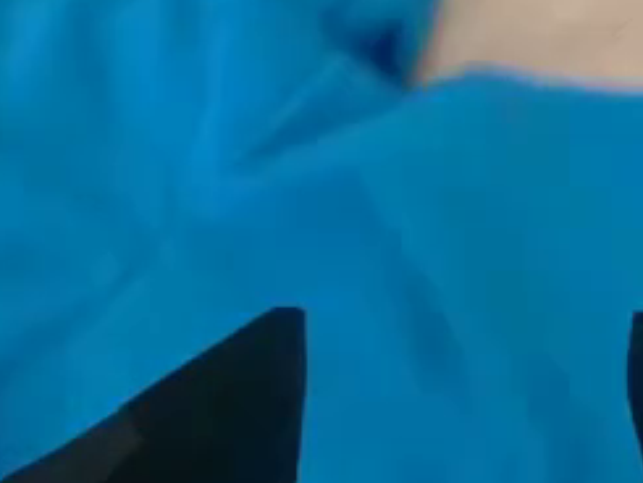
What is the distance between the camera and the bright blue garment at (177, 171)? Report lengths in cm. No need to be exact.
Around 21 centimetres.

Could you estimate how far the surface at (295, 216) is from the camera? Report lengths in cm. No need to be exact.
Around 20 centimetres.

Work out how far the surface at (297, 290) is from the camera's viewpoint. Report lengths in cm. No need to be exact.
Around 20 centimetres.

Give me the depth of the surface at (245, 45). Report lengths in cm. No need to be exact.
Around 21 centimetres.

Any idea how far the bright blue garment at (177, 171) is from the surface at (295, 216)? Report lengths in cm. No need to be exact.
Around 3 centimetres.

